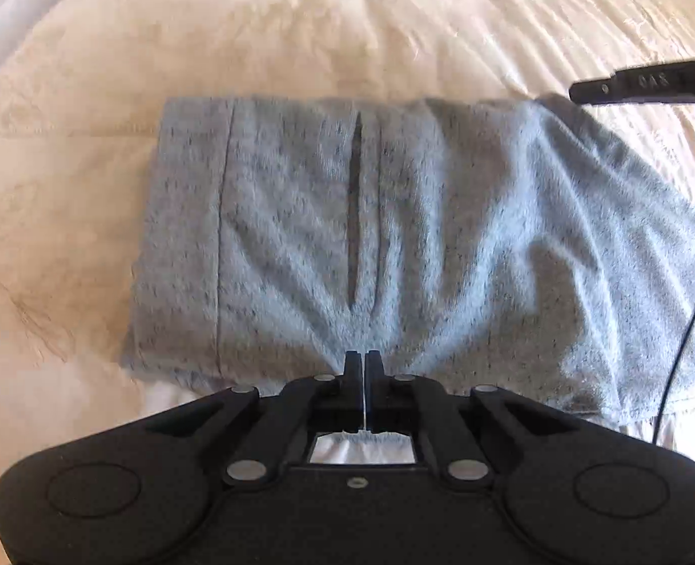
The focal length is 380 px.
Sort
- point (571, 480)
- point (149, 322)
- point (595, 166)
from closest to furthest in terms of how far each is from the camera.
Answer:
point (571, 480) < point (149, 322) < point (595, 166)

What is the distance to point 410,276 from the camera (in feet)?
0.518

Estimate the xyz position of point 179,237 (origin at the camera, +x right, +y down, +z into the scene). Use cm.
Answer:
(-7.2, -1.9, 14.9)

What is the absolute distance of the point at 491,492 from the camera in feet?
0.172

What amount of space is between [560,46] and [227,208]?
1.111ft

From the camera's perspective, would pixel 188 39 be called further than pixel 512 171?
Yes

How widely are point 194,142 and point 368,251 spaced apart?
95 millimetres

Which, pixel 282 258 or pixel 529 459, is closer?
pixel 529 459

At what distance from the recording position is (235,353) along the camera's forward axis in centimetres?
14.7

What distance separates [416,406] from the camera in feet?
0.297

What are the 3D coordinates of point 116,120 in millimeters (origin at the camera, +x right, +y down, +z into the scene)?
(-140, -96, 177)

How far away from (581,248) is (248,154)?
0.571 feet

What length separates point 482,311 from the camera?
0.531 feet

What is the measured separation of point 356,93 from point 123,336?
0.186m

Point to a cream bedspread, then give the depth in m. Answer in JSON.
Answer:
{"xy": [304, 28], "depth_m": 0.217}

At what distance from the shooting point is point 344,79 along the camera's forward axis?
0.208m

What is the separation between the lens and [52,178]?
16.1 centimetres

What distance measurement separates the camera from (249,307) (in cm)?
15.0

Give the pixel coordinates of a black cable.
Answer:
[676, 364]
